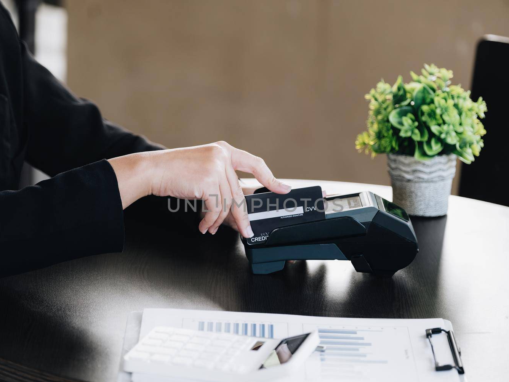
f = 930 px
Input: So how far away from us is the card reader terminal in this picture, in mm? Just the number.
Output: 1012
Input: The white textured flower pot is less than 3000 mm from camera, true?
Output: yes
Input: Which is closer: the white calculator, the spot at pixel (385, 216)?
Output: white calculator
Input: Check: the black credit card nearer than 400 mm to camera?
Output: no
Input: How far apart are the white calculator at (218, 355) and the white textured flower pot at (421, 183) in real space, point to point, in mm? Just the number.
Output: 484
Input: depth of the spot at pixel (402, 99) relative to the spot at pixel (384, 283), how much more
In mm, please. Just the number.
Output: 200
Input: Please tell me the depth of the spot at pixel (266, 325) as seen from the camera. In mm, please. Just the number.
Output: 897
